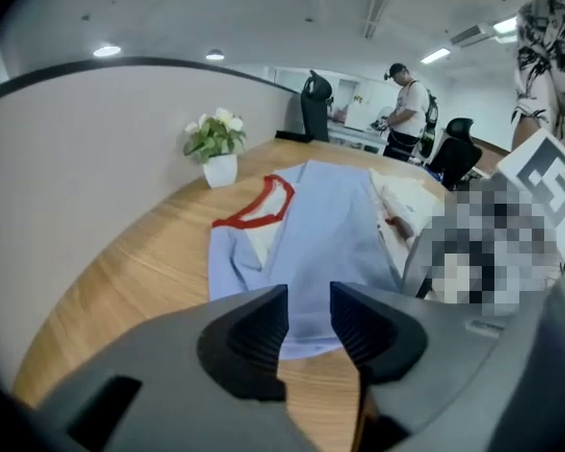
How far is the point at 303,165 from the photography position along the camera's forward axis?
0.419 metres

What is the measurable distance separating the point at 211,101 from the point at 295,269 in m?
0.383

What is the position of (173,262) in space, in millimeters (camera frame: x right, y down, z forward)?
(-135, 47, 180)

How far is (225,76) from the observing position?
0.892 ft

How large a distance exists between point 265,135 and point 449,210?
659 millimetres

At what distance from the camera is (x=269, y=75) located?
13.406 ft

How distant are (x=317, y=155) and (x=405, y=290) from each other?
53.0 centimetres

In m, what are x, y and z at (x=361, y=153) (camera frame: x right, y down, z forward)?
(0.373, -0.344, 0.634)

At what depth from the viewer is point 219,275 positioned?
0.167 meters

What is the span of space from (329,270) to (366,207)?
0.569 ft

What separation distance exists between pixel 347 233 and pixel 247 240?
0.475 feet

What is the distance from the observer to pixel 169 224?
225mm

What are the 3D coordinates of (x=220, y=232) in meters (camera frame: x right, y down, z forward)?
(-0.084, 0.009, 0.212)

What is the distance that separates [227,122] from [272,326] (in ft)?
0.968

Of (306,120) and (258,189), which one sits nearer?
(258,189)

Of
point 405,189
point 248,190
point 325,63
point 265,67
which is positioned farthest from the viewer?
point 265,67

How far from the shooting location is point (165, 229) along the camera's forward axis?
218mm

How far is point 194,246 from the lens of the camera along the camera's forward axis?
200mm

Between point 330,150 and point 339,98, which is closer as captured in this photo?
point 330,150

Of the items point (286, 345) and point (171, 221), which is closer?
point (286, 345)

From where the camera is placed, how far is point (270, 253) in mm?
193

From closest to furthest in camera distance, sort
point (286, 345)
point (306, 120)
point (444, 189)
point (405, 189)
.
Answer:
point (286, 345), point (405, 189), point (444, 189), point (306, 120)

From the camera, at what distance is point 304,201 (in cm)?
28.4
